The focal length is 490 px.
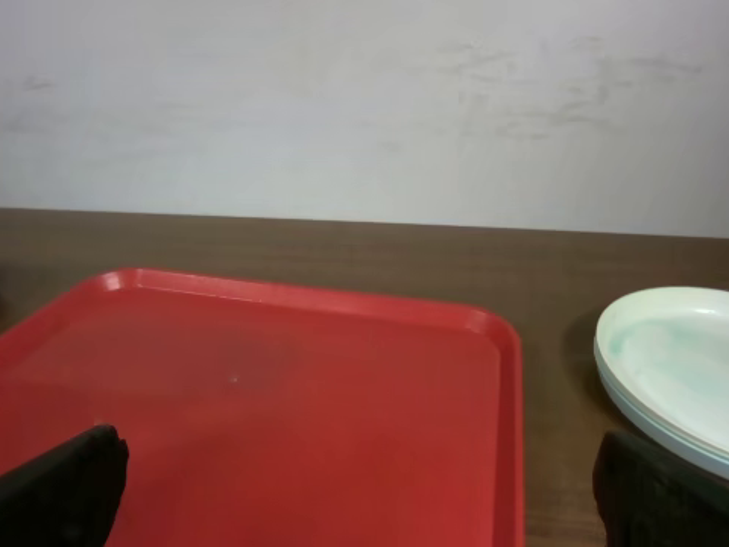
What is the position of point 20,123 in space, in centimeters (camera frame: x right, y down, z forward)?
(-46.0, -20.0, 64.5)

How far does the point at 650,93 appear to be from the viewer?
515 mm

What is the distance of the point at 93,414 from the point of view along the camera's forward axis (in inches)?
13.43

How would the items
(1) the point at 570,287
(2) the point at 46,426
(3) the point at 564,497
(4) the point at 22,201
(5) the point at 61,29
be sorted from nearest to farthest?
(3) the point at 564,497
(2) the point at 46,426
(1) the point at 570,287
(5) the point at 61,29
(4) the point at 22,201

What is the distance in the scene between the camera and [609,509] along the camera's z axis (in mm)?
91

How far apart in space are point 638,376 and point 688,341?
6.9 cm

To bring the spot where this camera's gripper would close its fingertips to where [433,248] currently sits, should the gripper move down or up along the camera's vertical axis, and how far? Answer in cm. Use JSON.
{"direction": "up", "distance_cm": 6.3}

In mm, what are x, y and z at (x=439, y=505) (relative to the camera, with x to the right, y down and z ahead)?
(42, 130, 276)

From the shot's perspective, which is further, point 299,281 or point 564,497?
point 299,281

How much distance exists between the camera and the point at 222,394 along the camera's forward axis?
0.36m

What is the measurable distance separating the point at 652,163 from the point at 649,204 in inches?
1.92

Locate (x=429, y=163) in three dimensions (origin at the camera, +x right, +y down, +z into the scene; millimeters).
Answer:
(76, -131, 586)

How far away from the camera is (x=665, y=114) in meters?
0.52

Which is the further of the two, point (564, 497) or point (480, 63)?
point (480, 63)

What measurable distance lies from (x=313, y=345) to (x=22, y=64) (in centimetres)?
54.2

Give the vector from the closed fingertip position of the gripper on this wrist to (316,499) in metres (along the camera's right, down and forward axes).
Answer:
(-0.026, 0.095, 0.186)

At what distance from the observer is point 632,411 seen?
0.32 meters

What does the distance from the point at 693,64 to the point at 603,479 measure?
1.819 ft

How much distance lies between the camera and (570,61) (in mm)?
512

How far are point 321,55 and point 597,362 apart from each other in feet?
1.38

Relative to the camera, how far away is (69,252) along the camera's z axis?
1.884 ft

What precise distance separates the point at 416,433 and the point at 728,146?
477mm

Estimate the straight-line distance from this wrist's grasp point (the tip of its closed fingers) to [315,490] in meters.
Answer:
0.21

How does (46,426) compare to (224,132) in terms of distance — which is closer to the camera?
(46,426)

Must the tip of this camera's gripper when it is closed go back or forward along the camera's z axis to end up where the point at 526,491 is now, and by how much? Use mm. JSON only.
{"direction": "forward", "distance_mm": 190}

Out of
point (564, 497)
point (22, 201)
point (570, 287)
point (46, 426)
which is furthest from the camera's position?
point (22, 201)

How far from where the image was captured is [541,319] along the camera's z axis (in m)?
0.44
